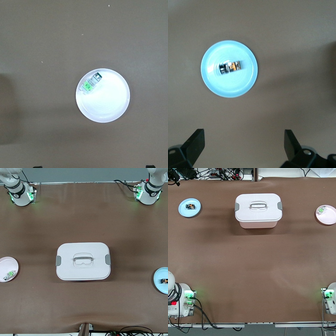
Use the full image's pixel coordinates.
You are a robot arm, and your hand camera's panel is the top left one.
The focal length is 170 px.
Edge to edge, the pink plate seen at x=111, y=103 spans 18.6 centimeters.
